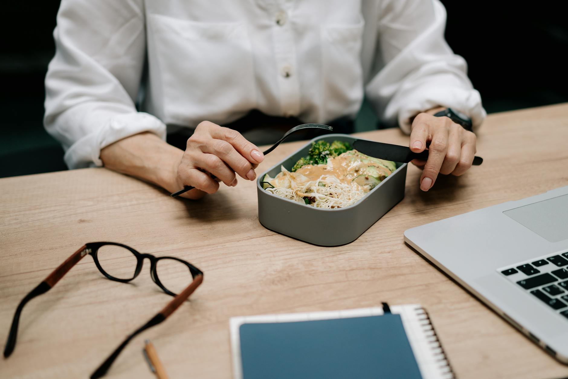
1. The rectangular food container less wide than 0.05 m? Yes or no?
No.
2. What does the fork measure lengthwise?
0.180 m.
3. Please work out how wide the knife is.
0.017 m.
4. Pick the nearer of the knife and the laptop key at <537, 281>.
The laptop key.
